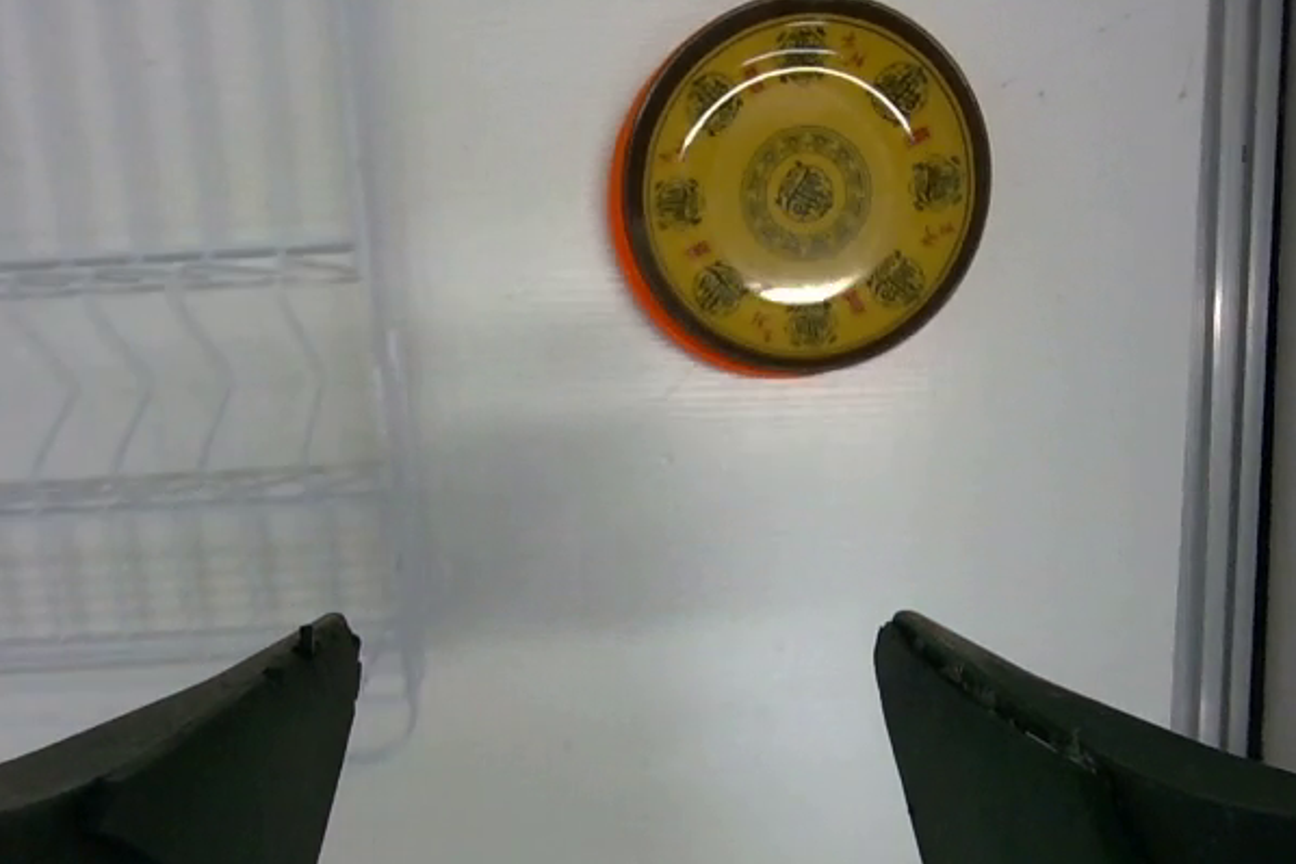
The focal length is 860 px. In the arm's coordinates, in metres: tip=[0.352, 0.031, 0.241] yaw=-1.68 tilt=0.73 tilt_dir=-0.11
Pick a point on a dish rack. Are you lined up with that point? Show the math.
Dish rack: at (170, 457)
Spot straight below the gripper: (618, 487)
Offset right in the picture ≈ -0.207 m
Offset up in the picture ≈ 0.016 m
Picture right, in the arm's axes = (cos(yaw), sin(yaw)) = (cos(-1.68), sin(-1.68)) = (-0.109, -0.994)
Picture up, in the arm's axes = (-sin(yaw), cos(yaw)) = (0.994, -0.109)
Move = offset right × picture right + offset up × picture up = -0.207 × (-0.109, -0.994) + 0.016 × (0.994, -0.109) = (0.038, 0.204) m
New position = tip + move = (0.352, 0.031) + (0.038, 0.204) = (0.390, 0.235) m
Length of the move = √(0.038² + 0.204²) = 0.208 m
Lined up (within 0.02 m)? 0.208 ≥ 0.02, so no
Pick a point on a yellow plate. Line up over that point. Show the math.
Yellow plate: at (800, 172)
Spot straight below the gripper: (618, 487)
Offset right in the picture ≈ 0.079 m
Offset up in the picture ≈ 0.137 m
Picture right, in the arm's axes = (cos(yaw), sin(yaw)) = (cos(-1.68), sin(-1.68)) = (-0.109, -0.994)
Picture up, in the arm's axes = (-sin(yaw), cos(yaw)) = (0.994, -0.109)
Move = offset right × picture right + offset up × picture up = 0.079 × (-0.109, -0.994) + 0.137 × (0.994, -0.109) = (0.128, -0.093) m
New position = tip + move = (0.352, 0.031) + (0.128, -0.093) = (0.480, -0.062) m
Length of the move = √(0.128² + (-0.093)²) = 0.158 m
Already lined up (within 0.02 m)? 0.158 ≥ 0.02, so no
